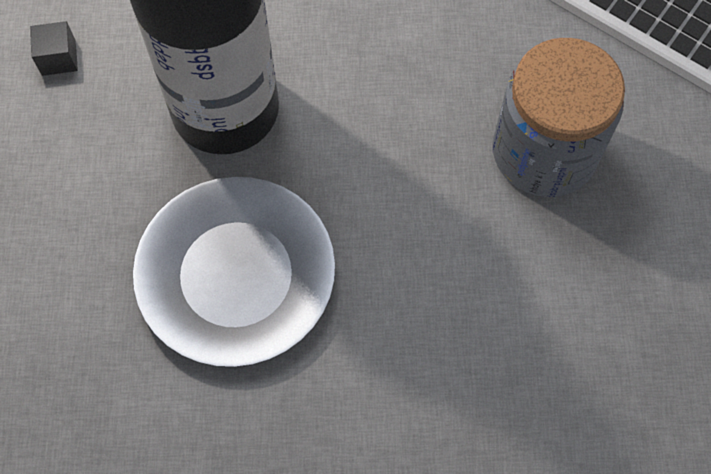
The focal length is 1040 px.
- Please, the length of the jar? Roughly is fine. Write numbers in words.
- One hundred twenty-five millimetres.
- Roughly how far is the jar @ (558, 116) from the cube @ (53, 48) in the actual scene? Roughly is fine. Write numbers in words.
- Four hundred two millimetres.
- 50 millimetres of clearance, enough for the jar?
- Nope.
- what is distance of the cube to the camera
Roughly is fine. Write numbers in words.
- Eight hundred thirty millimetres.
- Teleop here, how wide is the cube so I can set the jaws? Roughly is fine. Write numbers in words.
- Thirty-five millimetres.
